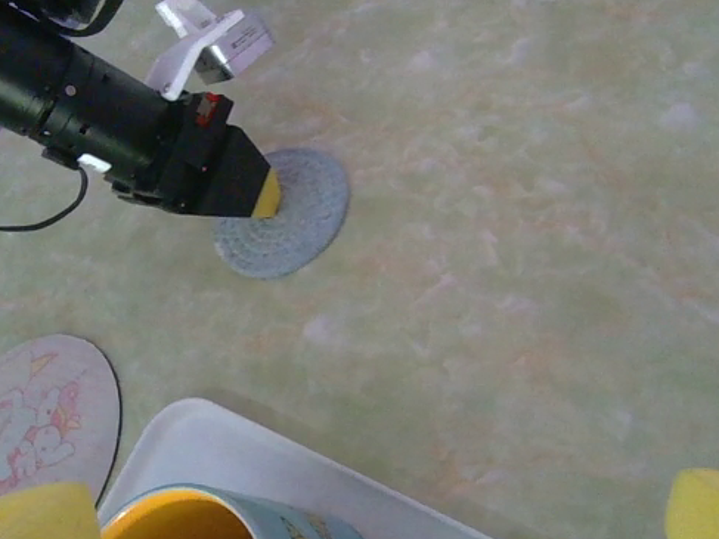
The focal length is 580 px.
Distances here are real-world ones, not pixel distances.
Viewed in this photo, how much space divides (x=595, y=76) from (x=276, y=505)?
318 millimetres

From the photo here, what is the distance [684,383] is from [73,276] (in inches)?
17.11

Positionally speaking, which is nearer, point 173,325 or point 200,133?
point 200,133

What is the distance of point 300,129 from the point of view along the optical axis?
445 mm

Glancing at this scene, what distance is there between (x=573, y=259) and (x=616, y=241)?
0.02 metres

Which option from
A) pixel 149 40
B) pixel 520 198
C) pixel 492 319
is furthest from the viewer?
pixel 149 40

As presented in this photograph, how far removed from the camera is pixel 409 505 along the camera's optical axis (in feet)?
0.93

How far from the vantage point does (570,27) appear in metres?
0.39

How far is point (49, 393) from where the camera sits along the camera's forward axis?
0.41 metres

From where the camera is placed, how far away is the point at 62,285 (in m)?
0.46

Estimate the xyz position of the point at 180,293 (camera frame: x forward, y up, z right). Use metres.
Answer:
(0.412, -0.017, -0.127)

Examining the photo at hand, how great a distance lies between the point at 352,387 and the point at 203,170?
15.5cm

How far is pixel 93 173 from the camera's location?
20.45 inches

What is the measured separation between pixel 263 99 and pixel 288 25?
8.6 centimetres

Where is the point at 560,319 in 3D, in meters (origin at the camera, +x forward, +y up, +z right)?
(0.301, -0.027, 0.106)

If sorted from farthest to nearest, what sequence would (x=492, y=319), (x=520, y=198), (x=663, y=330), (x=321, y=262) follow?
(x=321, y=262), (x=520, y=198), (x=492, y=319), (x=663, y=330)

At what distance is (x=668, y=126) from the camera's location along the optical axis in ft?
1.08

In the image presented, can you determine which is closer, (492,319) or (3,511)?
(3,511)

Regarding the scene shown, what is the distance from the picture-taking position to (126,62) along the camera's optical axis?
0.59m

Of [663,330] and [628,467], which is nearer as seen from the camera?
[628,467]

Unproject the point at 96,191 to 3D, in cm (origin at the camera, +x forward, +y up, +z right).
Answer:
(50.6, 6.8, -23.0)

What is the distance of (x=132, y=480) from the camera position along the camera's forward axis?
1.125ft

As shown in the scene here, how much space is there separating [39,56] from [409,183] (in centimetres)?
21.8
